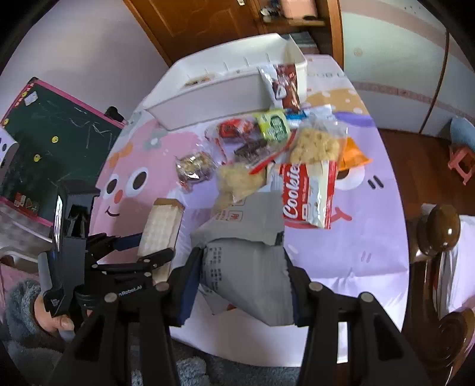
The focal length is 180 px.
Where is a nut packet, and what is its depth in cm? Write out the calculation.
Pixel: (194, 169)
Edges: (178, 176), (215, 164)
Size in pixels = √((215 − 178)² + (176 − 164)²) = 39 px
Physical size ≈ 5.6 cm
Distance from the camera = focal length × physical size ÷ size in pixels = 180 × 5.6 ÷ 39 = 25.8 cm
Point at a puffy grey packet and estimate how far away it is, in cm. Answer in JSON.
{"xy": [246, 237], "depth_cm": 10.5}
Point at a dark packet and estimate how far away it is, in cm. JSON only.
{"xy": [285, 86], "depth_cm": 21.2}
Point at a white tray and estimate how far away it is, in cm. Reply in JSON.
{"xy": [214, 95], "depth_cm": 26.2}
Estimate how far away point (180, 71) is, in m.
0.39
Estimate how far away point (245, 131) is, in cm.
25.5
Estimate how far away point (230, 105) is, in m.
0.29
